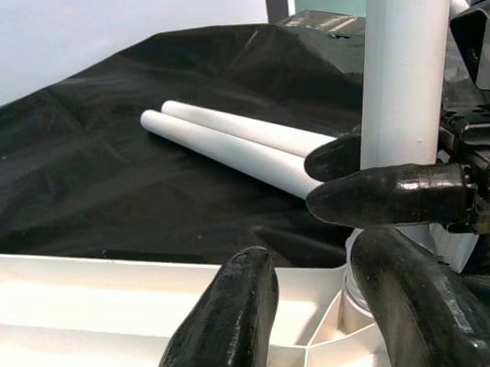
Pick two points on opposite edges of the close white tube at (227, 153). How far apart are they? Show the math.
True span ≈ 2.7 cm
Edges: (223, 164), (235, 137)
Span in the image = sqrt((235 - 223)^2 + (164 - 137)^2) = 30 px
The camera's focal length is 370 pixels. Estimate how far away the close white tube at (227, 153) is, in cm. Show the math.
Depth = focal length * true span / span in the image = 370 * 2.7 / 30 = 33.3 cm
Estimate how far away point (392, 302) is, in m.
0.078
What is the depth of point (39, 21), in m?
0.453
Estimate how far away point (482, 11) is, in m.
0.150
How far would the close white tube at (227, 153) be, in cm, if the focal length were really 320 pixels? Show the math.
Depth = focal length * true span / span in the image = 320 * 2.7 / 30 = 28.8 cm
